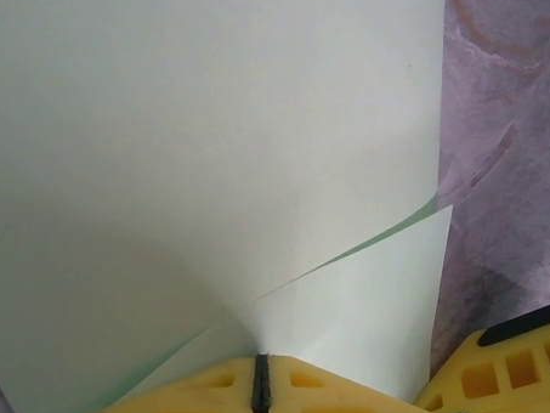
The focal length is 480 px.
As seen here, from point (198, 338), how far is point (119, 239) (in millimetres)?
25

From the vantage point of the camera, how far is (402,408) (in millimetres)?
69

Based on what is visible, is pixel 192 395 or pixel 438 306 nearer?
pixel 192 395

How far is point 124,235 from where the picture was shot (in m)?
0.07

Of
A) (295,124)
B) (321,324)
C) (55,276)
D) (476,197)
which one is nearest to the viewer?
(55,276)

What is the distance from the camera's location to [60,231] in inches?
2.43

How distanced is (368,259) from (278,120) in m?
0.04

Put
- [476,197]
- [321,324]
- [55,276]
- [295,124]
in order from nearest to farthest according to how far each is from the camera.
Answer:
1. [55,276]
2. [295,124]
3. [321,324]
4. [476,197]

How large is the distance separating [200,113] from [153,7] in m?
0.02

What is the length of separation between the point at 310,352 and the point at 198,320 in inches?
1.31

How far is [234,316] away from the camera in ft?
0.28

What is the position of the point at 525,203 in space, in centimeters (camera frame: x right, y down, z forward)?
(8.1, -0.1, 15.7)

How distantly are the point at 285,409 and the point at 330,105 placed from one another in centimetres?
5.2

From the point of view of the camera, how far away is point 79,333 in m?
0.07

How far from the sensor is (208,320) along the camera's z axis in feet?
0.27

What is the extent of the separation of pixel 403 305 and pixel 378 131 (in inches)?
1.95

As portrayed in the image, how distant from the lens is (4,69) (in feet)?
0.17

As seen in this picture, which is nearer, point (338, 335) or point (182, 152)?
point (182, 152)

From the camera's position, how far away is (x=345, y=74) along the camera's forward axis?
88 millimetres

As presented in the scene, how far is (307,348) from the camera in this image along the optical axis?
10.3 centimetres

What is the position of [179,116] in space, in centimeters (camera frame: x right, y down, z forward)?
(-1.4, -1.3, 6.8)

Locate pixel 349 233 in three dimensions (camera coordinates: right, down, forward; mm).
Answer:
(15, 6, 101)

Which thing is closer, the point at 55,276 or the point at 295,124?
the point at 55,276
